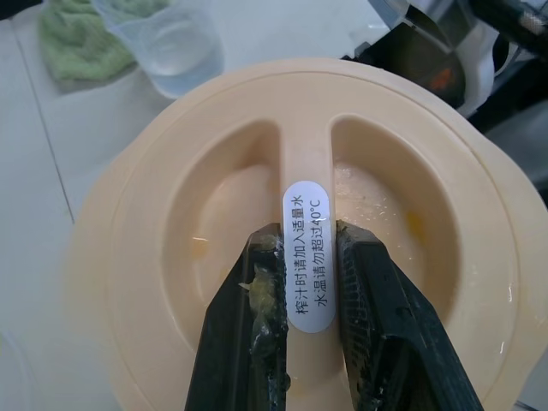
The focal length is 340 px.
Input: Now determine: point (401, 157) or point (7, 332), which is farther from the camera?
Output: point (7, 332)
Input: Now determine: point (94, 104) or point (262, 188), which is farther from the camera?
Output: point (94, 104)
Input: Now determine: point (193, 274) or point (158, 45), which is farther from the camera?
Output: point (158, 45)
